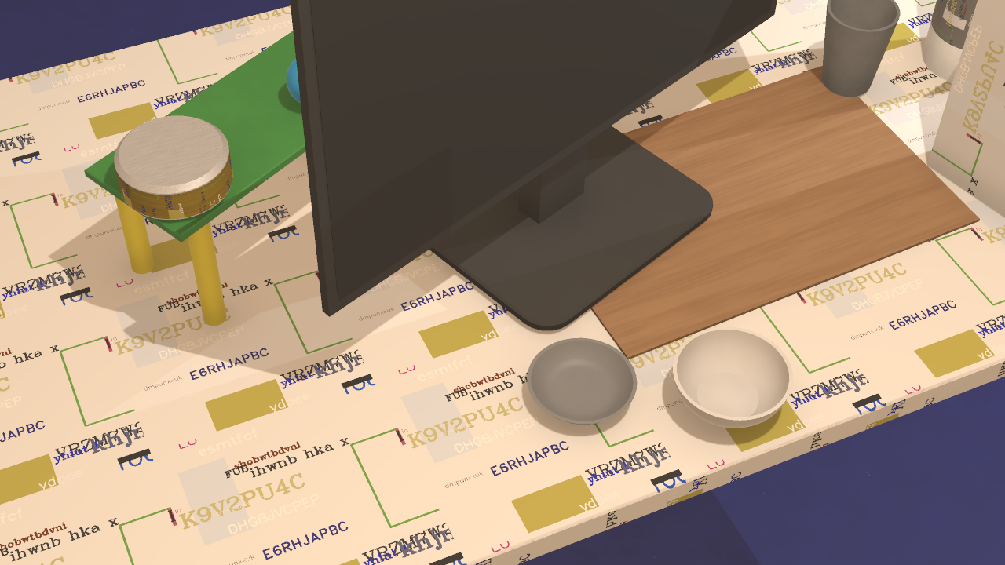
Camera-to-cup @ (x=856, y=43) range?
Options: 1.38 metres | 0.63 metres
1.38 metres
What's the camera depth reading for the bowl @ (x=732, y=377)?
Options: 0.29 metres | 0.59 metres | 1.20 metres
1.20 metres
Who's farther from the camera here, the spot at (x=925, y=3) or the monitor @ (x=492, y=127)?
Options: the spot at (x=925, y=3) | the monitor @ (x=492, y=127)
the spot at (x=925, y=3)
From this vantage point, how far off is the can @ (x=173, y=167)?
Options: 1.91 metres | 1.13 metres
1.13 metres
